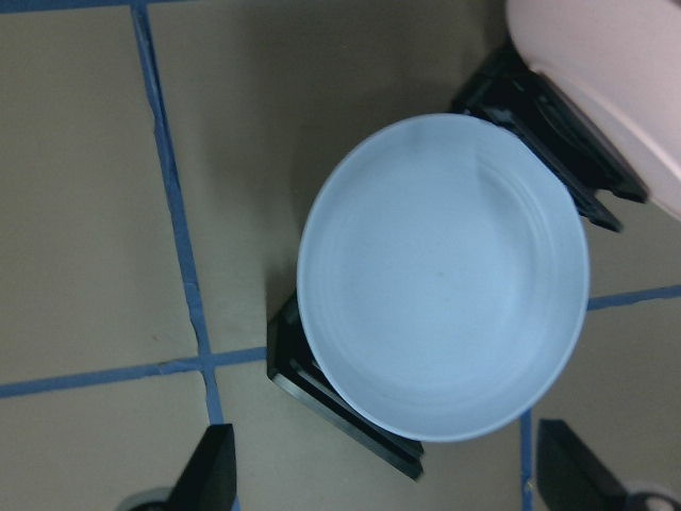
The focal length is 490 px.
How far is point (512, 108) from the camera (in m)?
0.30
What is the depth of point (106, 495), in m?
0.36
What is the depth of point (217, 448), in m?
0.13
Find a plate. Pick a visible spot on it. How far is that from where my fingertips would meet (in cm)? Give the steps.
Where the fingertips would meet: pixel (381, 434), depth ~ 16.0 cm
Plate: pixel (443, 258), depth ~ 33.5 cm
Forward = object depth - fingertip depth = 33.5 - 16.0 = 17.5 cm
Right of the fingertips ~ 5.5 cm
Down from the fingertips ~ -5.7 cm
Distance = sqrt(forward**2 + right**2 + down**2) = sqrt(17.5**2 + 5.5**2 + (-5.7)**2) = 19.2 cm
